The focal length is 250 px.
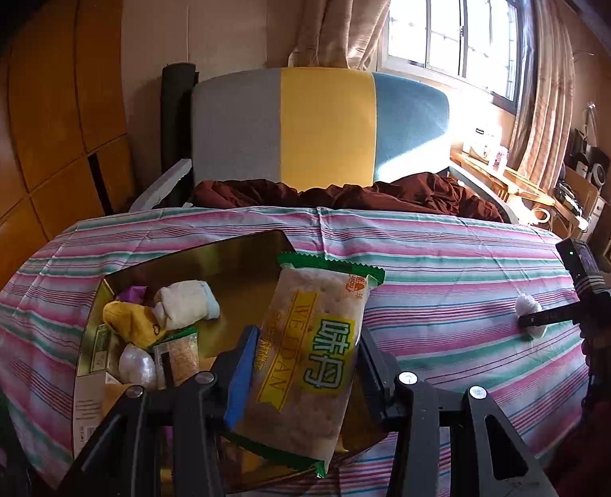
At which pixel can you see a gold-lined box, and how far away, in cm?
[235, 266], 33.9 cm

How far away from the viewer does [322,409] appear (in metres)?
0.079

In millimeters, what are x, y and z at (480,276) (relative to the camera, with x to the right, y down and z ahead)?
(308, 42, 348)

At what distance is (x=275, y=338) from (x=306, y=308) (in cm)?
1.9

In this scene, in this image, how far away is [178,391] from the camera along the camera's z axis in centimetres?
6.2

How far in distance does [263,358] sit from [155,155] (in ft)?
4.630

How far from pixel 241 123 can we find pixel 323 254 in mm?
762

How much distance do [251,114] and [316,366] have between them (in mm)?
978

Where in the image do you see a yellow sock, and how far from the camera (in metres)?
[133, 324], 0.204 metres

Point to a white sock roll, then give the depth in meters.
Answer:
(187,304), 0.242 meters

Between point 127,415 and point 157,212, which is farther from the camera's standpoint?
point 157,212

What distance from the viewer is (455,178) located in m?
0.926

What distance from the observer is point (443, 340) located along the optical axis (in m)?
0.248

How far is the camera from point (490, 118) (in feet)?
3.362

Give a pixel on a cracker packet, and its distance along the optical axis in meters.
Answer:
(312, 354), 0.093 meters

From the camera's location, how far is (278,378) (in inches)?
3.49

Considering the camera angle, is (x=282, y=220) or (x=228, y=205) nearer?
(x=282, y=220)

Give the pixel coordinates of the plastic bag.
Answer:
(527,306)

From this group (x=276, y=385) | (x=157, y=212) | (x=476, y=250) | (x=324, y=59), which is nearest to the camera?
(x=276, y=385)

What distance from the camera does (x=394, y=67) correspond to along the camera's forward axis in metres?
0.967

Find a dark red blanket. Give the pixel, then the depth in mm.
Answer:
(346,194), 503 mm

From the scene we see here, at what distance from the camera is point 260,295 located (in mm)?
306

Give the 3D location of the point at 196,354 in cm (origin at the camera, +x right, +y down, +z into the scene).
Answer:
(-11.2, 10.7, 21.6)
